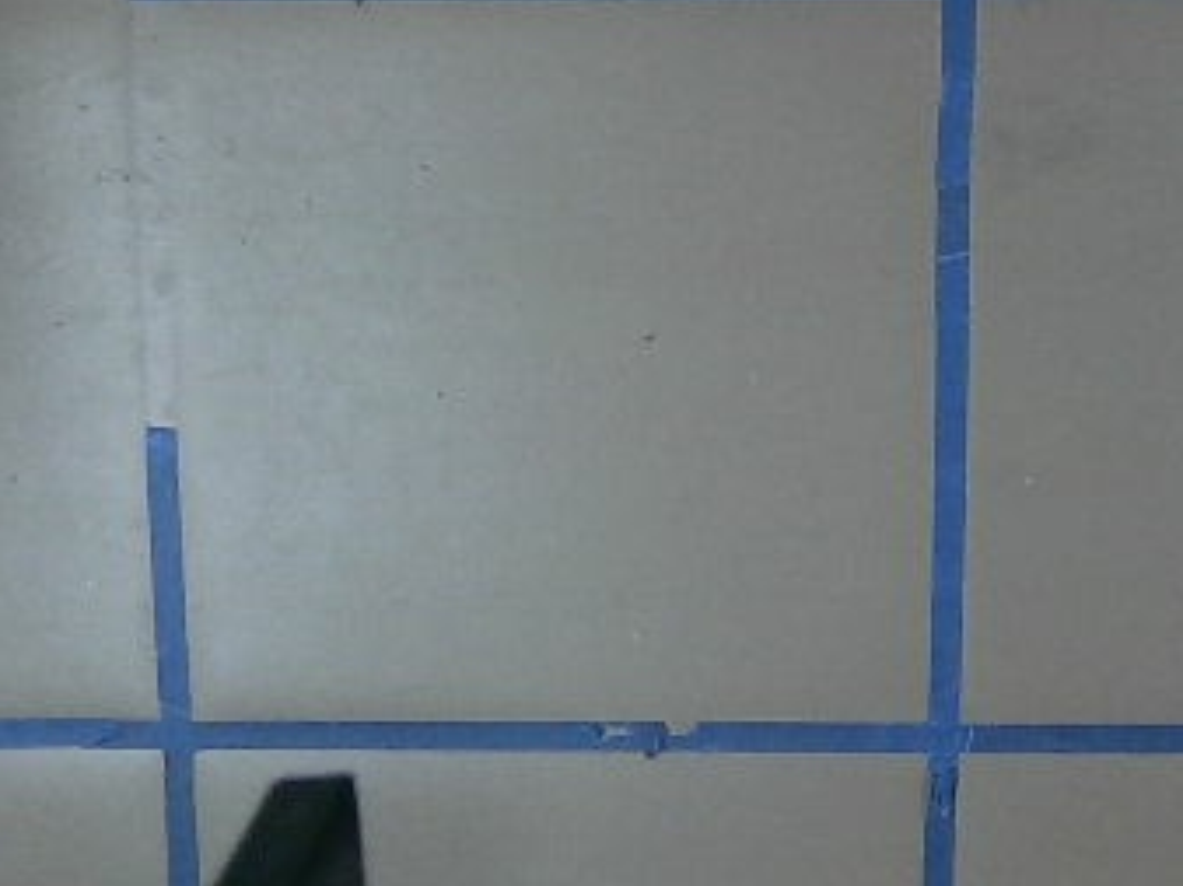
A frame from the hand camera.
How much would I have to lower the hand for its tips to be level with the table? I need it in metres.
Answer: 0.344 metres
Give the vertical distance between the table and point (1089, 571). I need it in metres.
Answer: 0.000 metres
